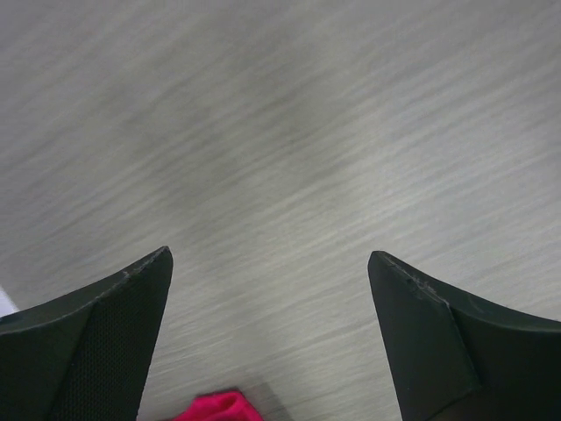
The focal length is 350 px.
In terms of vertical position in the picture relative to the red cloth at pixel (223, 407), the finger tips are further up.
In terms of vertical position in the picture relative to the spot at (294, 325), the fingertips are further up.
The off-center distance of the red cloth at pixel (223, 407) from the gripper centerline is 6.3 cm left.
